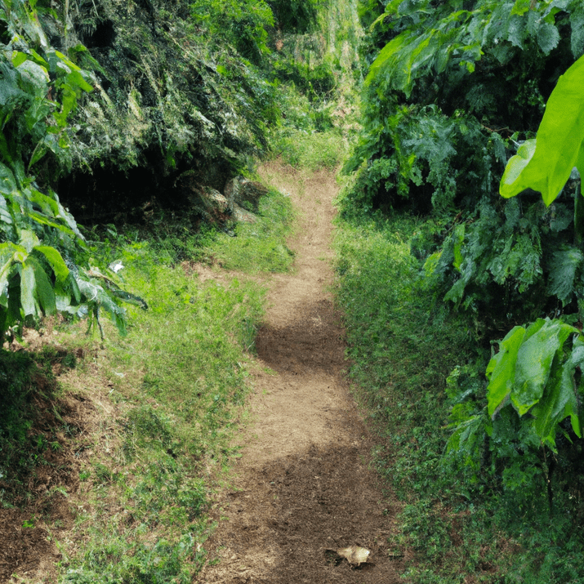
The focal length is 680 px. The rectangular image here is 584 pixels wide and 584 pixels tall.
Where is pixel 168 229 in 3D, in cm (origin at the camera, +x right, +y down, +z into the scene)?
(-193, -99, 1066)

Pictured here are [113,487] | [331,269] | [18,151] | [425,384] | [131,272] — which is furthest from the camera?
[331,269]

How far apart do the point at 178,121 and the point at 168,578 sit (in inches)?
284

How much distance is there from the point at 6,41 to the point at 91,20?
5.80 meters

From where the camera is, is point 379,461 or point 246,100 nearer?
point 379,461

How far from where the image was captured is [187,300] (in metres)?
8.42

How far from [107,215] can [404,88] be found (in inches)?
333

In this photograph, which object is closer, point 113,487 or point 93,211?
point 113,487

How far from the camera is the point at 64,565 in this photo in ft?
14.5

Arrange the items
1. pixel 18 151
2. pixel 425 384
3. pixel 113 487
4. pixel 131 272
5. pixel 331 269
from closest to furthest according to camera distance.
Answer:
pixel 18 151 < pixel 113 487 < pixel 425 384 < pixel 131 272 < pixel 331 269

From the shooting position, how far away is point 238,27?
16014mm

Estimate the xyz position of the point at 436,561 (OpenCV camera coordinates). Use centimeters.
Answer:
(99, 184, 463)

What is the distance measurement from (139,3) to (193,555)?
887cm

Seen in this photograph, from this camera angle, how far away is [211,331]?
7710 mm

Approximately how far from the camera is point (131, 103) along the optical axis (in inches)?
376

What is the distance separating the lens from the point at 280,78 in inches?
819

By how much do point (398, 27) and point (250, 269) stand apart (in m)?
5.93

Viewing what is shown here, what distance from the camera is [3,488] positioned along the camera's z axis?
4.75 m

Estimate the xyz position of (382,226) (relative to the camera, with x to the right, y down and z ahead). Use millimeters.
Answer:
(1725, -1243, 12745)

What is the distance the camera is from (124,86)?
9725 mm

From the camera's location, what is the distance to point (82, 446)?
17.9 feet

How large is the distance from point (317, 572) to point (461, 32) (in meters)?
3.60
